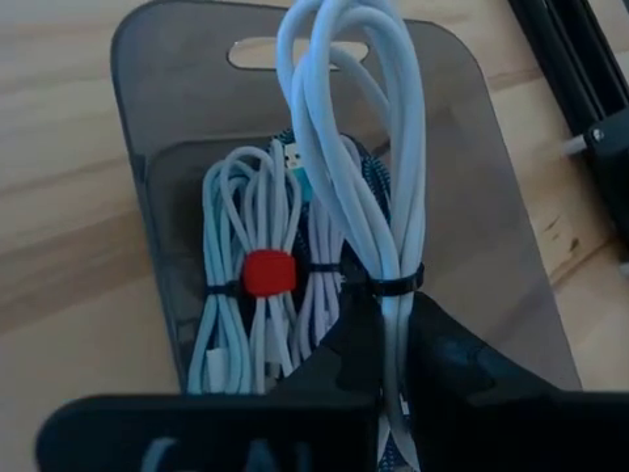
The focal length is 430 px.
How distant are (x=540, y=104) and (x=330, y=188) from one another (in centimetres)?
30.6

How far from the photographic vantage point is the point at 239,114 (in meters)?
0.22

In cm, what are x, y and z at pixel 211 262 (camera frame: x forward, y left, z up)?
(18.4, 4.3, -1.1)

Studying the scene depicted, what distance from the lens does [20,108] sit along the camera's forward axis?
185mm

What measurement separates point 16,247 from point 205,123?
3.70 inches

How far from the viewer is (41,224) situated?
0.585 ft

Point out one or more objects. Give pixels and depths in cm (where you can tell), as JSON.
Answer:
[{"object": "tray", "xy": [489, 211], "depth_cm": 27.6}, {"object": "black tie", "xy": [391, 281]}, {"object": "teal-tipped cable", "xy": [296, 168]}, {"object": "red tie", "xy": [269, 274]}]

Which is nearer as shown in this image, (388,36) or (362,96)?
(388,36)

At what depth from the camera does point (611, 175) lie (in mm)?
301

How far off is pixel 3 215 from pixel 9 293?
0.03 metres

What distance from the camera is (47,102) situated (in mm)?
189

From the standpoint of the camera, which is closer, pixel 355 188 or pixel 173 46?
pixel 355 188

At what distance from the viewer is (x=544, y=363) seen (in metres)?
0.27

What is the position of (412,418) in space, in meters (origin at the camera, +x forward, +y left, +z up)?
(0.084, -0.020, -0.037)

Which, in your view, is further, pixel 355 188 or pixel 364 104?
pixel 364 104

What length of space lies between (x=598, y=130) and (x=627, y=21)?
198mm

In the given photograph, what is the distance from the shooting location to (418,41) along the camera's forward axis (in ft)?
0.93

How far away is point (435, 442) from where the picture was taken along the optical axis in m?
0.07
